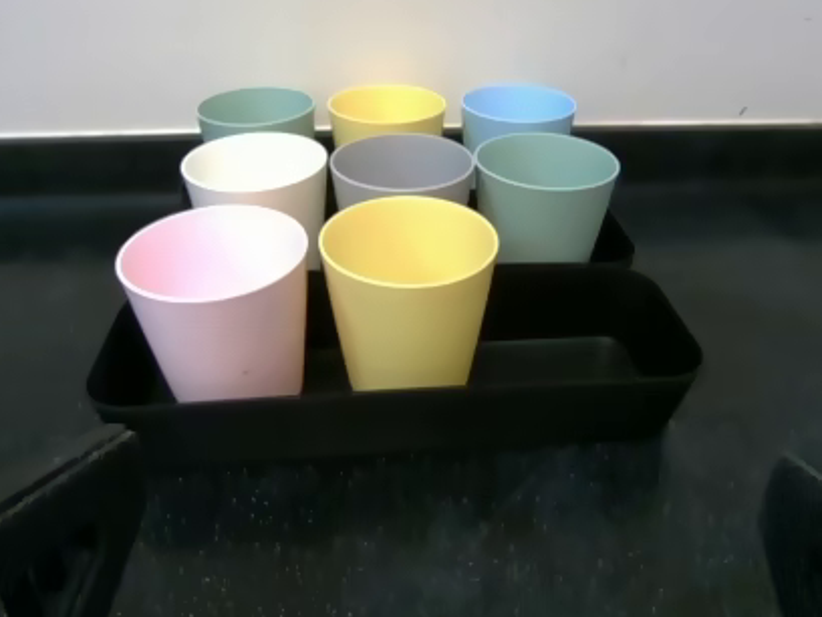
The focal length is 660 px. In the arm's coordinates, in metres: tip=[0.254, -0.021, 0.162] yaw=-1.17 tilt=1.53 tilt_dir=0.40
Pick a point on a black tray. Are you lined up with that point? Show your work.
Black tray: at (555, 414)
Going straight down, the gripper lands: below the picture
Error right in the picture ≈ 0.051 m
Error up in the picture ≈ 0.157 m
Picture right, in the arm's axes = (cos(yaw), sin(yaw)) = (cos(-1.17), sin(-1.17)) = (0.390, -0.921)
Picture up, in the arm's axes = (-sin(yaw), cos(yaw)) = (0.921, 0.390)
Move = error right × picture right + error up × picture up = 0.051 × (0.390, -0.921) + 0.157 × (0.921, 0.390) = (0.164, 0.014) m
New position = tip + move = (0.254, -0.021) + (0.164, 0.014) = (0.418, -0.007) m
Distance to move = √(0.164² + 0.014²) = 0.165 m
Lined up (within 0.02 m)? 0.165 ≥ 0.02, so no
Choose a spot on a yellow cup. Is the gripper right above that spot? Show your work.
Yellow cup: at (405, 297)
Going straight down, the gripper lands: below the picture
Error right in the picture ≈ -0.014 m
Error up in the picture ≈ 0.149 m
Picture right, in the arm's axes = (cos(yaw), sin(yaw)) = (cos(-1.17), sin(-1.17)) = (0.390, -0.921)
Picture up, in the arm's axes = (-sin(yaw), cos(yaw)) = (0.921, 0.390)
Move = error right × picture right + error up × picture up = -0.014 × (0.390, -0.921) + 0.149 × (0.921, 0.390) = (0.132, 0.071) m
New position = tip + move = (0.254, -0.021) + (0.132, 0.071) = (0.386, 0.050) m
Distance to move = √(0.132² + 0.071²) = 0.150 m
Lined up (within 0.02 m)? 0.150 ≥ 0.02, so no
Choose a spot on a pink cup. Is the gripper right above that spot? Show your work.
Pink cup: at (218, 307)
Going straight down, the gripper lands: below the picture
Error right in the picture ≈ -0.083 m
Error up in the picture ≈ 0.136 m
Picture right, in the arm's axes = (cos(yaw), sin(yaw)) = (cos(-1.17), sin(-1.17)) = (0.390, -0.921)
Picture up, in the arm's axes = (-sin(yaw), cos(yaw)) = (0.921, 0.390)
Move = error right × picture right + error up × picture up = -0.083 × (0.390, -0.921) + 0.136 × (0.921, 0.390) = (0.093, 0.129) m
New position = tip + move = (0.254, -0.021) + (0.093, 0.129) = (0.347, 0.108) m
Distance to move = √(0.093² + 0.129²) = 0.159 m
Lined up (within 0.02 m)? 0.159 ≥ 0.02, so no
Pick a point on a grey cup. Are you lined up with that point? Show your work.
Grey cup: at (401, 168)
Going straight down, the gripper lands: below the picture
Error right in the picture ≈ -0.028 m
Error up in the picture ≈ 0.301 m
Picture right, in the arm's axes = (cos(yaw), sin(yaw)) = (cos(-1.17), sin(-1.17)) = (0.390, -0.921)
Picture up, in the arm's axes = (-sin(yaw), cos(yaw)) = (0.921, 0.390)
Move = error right × picture right + error up × picture up = -0.028 × (0.390, -0.921) + 0.301 × (0.921, 0.390) = (0.266, 0.143) m
New position = tip + move = (0.254, -0.021) + (0.266, 0.143) = (0.520, 0.122) m
Distance to move = √(0.266² + 0.143²) = 0.302 m
Lined up (within 0.02 m)? 0.302 ≥ 0.02, so no
